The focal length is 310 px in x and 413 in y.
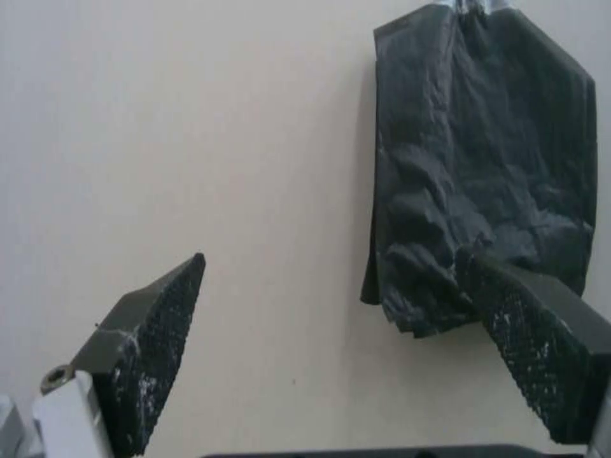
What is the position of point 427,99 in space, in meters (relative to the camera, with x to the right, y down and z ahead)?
(0.165, -0.139, 0.418)

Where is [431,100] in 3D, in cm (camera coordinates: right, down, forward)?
(17.1, -13.8, 42.0)

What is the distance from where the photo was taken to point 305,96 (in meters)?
0.457

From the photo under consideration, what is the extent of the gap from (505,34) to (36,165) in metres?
0.690

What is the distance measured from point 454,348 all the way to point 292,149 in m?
0.341

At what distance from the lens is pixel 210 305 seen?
0.467 m

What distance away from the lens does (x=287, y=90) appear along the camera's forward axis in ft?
1.492

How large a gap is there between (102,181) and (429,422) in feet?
1.872

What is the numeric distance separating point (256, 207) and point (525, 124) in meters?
0.394

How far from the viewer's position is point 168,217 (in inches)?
18.17

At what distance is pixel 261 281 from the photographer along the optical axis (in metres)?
0.470

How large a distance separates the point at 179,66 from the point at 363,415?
479mm

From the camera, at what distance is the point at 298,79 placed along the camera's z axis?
454 mm

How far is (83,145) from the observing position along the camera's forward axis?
17.66 inches

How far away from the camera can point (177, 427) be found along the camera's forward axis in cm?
47.0

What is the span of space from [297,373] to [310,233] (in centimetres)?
16.3

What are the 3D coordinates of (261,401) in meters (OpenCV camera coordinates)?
(-0.067, 0.191, 0.474)

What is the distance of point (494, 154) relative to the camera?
428 millimetres
